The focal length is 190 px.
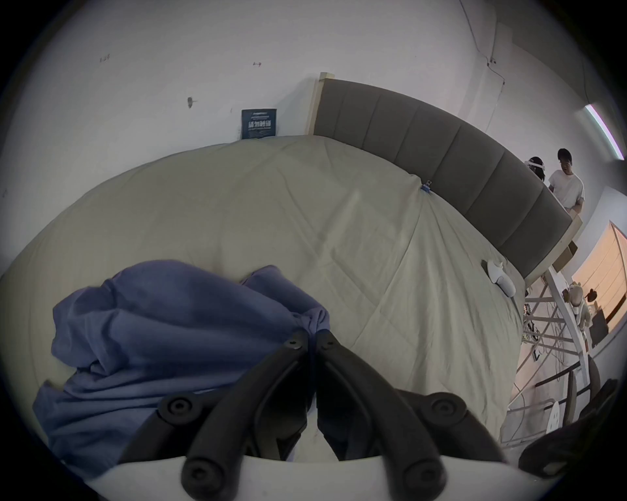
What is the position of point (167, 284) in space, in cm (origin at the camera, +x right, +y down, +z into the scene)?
(-15.7, 3.5, 15.8)

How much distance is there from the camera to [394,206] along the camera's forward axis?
0.412m

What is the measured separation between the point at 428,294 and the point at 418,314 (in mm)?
50

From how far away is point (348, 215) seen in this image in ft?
1.175

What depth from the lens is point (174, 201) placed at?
0.304m

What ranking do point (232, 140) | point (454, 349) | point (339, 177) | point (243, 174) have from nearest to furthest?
point (454, 349), point (243, 174), point (339, 177), point (232, 140)

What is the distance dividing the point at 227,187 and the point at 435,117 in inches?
25.64

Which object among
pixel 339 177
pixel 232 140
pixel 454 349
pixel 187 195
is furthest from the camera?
pixel 232 140

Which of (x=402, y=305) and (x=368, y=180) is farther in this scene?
(x=368, y=180)

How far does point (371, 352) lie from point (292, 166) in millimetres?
466

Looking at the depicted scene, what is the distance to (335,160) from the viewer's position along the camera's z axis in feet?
1.772

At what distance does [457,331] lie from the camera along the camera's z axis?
0.754 feet

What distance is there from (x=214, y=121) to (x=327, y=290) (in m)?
0.776

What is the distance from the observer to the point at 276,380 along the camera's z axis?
2.40 inches

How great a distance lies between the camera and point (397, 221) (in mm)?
377

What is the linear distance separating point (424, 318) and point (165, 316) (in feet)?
1.106

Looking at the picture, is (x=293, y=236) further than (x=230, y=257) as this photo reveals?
Yes

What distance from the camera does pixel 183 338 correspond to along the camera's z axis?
0.139 meters

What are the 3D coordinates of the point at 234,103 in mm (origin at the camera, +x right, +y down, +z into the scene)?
(-323, -606, 560)

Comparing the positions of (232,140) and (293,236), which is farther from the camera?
(232,140)

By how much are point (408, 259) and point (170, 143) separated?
849 millimetres

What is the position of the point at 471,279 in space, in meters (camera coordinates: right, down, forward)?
(0.355, 0.063, 0.316)

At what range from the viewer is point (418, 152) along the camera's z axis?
0.508 m
